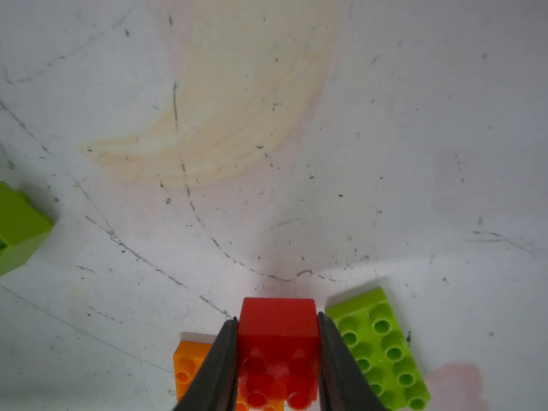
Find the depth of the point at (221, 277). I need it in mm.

About 125 mm.

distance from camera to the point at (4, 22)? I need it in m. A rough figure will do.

Around 0.10 m.

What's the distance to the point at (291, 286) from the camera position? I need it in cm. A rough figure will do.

12 cm, roughly.

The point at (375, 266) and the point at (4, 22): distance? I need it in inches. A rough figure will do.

My estimate is 8 in.

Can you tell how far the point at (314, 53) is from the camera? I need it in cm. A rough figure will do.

Depth: 9 cm.

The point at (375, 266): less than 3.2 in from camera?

no

